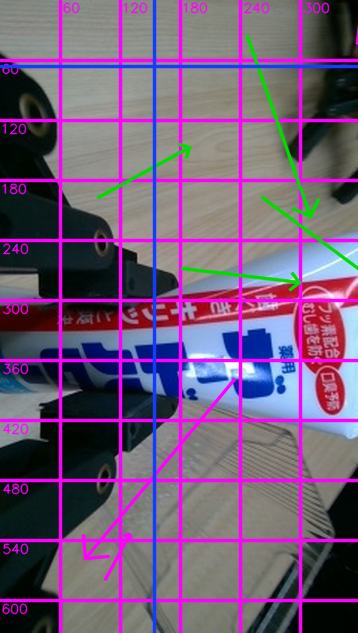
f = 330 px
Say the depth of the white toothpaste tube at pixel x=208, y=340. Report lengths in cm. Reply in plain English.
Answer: The white toothpaste tube at pixel x=208, y=340 is at a depth of 7.5 cm.
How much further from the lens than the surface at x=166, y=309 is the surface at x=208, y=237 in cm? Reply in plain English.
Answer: Seen from the camera, the surface at x=208, y=237 lies further off than the surface at x=166, y=309 by about 19.8 cm.
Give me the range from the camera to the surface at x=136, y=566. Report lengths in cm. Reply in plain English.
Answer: Relative to the camera, the surface at x=136, y=566 sits at a depth of 14.4 cm.
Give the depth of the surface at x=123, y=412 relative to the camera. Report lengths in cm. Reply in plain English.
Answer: The distance from the camera to the surface at x=123, y=412 is 7.2 cm.
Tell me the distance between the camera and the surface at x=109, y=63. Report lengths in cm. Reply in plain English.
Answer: From the lens, the surface at x=109, y=63 is about 21.4 cm away.
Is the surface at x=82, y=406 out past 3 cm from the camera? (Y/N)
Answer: Y.
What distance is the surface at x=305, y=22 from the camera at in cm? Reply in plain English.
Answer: The distance between the lens and the surface at x=305, y=22 is 33.4 cm.
